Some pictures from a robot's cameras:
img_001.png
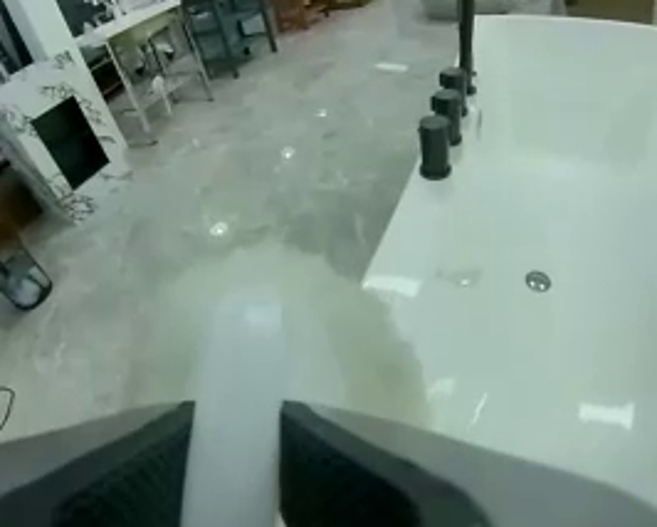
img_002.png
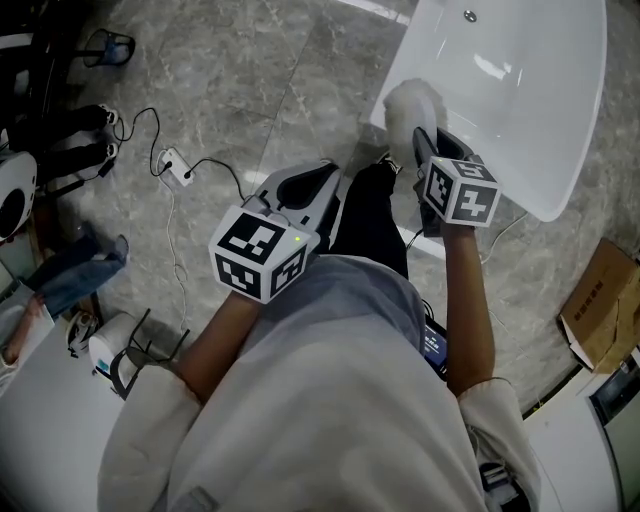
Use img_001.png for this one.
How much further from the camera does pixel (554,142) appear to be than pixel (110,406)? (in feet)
0.8 feet.
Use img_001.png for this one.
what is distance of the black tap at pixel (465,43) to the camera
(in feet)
2.2 feet.
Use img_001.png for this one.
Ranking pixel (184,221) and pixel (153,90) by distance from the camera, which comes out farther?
Pixel (153,90).
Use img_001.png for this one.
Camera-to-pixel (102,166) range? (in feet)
5.5 feet.
